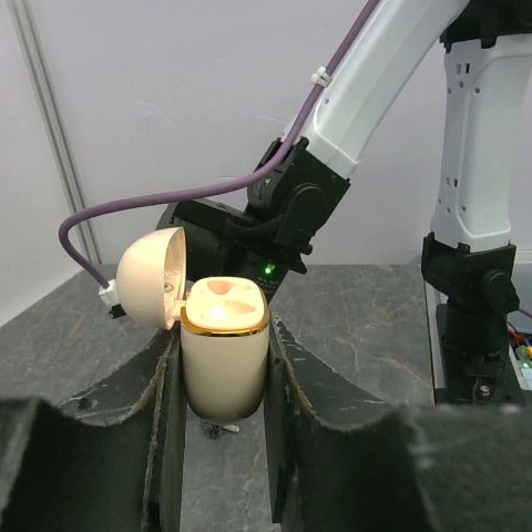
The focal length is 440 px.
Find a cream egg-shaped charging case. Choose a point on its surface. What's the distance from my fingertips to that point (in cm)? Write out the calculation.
Where the fingertips would meet: pixel (229, 322), depth ≈ 14.9 cm
Cream egg-shaped charging case: pixel (223, 315), depth ≈ 10.7 cm
Forward = object depth - fingertip depth = 10.7 - 14.9 = -4.2 cm
Right of the fingertips ≈ -0.1 cm
Down from the fingertips ≈ -0.7 cm
Distance = sqrt(forward^2 + right^2 + down^2) = sqrt((-4.2)^2 + (-0.1)^2 + (-0.7)^2) = 4.3 cm
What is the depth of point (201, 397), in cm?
10.6
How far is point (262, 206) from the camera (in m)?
0.366
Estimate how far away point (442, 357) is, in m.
0.505
